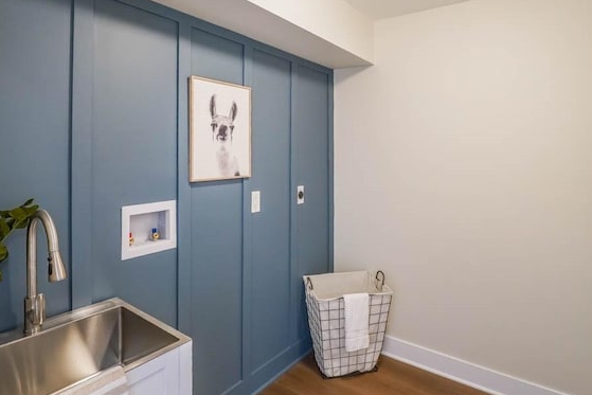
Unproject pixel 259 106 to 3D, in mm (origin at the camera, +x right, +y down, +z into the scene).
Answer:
(-214, -544, 2143)

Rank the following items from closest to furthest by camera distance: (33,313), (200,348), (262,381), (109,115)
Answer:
1. (33,313)
2. (109,115)
3. (200,348)
4. (262,381)

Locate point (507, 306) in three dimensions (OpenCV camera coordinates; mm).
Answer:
(1291, 665, 2156)

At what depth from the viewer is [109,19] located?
145 cm

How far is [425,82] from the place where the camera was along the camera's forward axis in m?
2.37

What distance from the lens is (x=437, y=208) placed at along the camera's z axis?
2.37m

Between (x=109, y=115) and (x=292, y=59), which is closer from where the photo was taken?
(x=109, y=115)

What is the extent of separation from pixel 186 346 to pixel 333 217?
71.3 inches

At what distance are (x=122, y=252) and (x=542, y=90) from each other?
91.3 inches

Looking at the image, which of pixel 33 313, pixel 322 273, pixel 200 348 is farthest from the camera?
pixel 322 273

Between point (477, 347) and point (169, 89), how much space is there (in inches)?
92.8

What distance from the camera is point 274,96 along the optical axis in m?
2.25

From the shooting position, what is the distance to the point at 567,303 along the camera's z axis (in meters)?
1.97

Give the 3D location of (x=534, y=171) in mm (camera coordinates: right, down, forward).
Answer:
(1367, -151, 2031)

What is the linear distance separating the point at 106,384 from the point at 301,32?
5.81 ft

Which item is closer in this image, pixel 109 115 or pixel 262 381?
pixel 109 115

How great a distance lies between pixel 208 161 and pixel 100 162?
0.52 metres

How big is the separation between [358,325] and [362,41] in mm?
1861

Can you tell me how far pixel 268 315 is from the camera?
2.28 metres

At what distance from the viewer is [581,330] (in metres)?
1.93

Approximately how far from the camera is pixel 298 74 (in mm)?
2429

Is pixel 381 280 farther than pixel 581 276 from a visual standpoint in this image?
Yes

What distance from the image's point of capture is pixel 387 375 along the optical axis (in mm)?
2377
